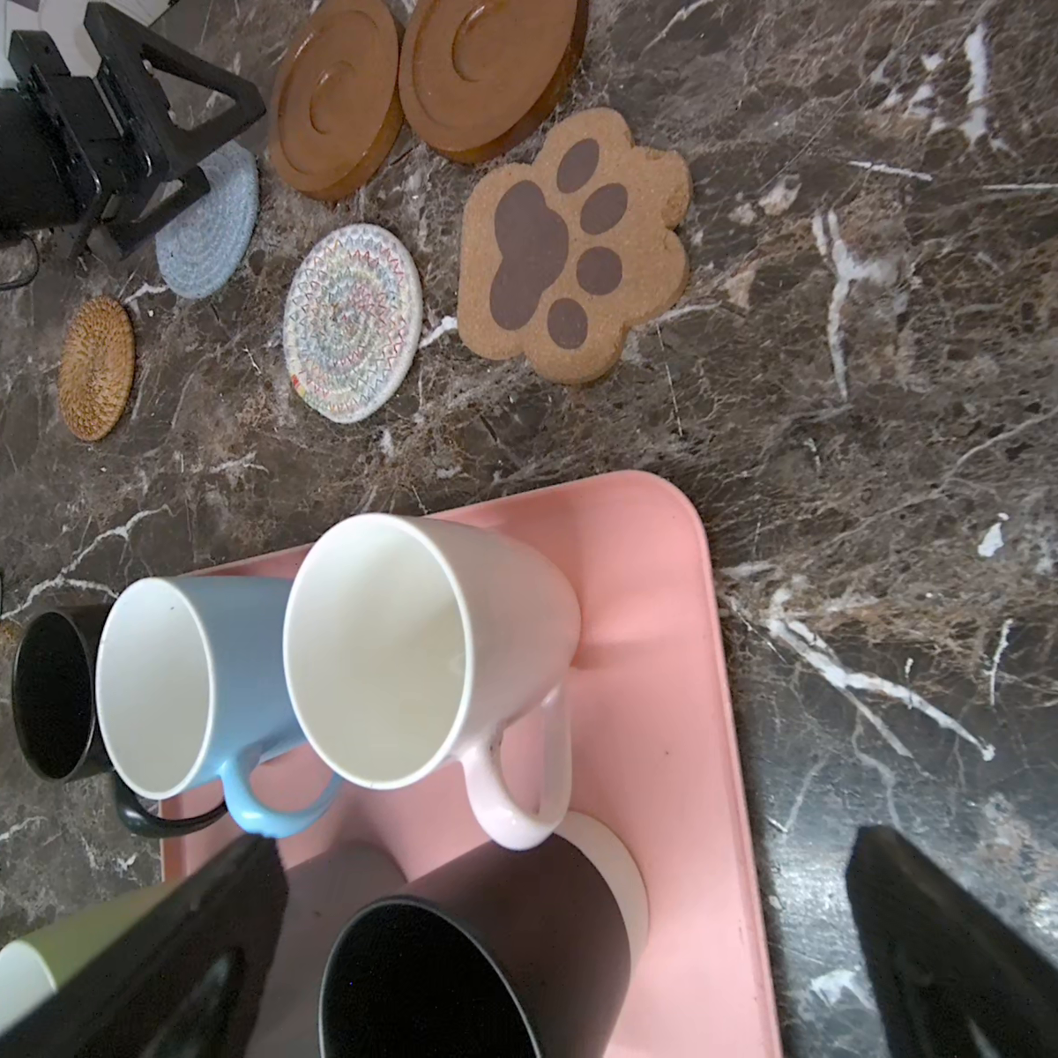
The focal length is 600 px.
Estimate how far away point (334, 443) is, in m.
0.350
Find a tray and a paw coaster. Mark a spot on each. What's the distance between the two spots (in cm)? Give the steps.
Tray: at (617, 526), depth ≈ 26.1 cm
Paw coaster: at (570, 244), depth ≈ 27.7 cm
Difference across the image ≈ 12.5 cm
Depth difference = 27.7 - 26.1 = 1.6 cm
Straight-line distance = √(difference across the image² + depth difference²) = √(12.5² + 1.6²) = 12.6 cm
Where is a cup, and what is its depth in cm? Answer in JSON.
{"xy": [165, 670], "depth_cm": 26.9}
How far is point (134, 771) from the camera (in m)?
0.246
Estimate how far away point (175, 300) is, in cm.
42.9
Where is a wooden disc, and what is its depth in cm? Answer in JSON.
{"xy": [488, 56], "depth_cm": 30.3}
